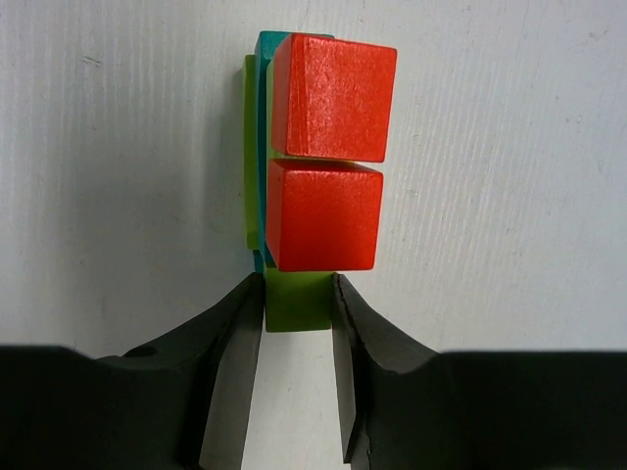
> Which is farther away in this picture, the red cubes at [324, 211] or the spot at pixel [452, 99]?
the spot at pixel [452, 99]
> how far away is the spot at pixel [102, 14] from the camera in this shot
148 millimetres
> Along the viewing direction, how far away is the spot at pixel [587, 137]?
210 millimetres
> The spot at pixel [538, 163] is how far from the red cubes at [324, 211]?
171 millimetres
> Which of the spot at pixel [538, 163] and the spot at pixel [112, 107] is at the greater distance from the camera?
the spot at pixel [538, 163]
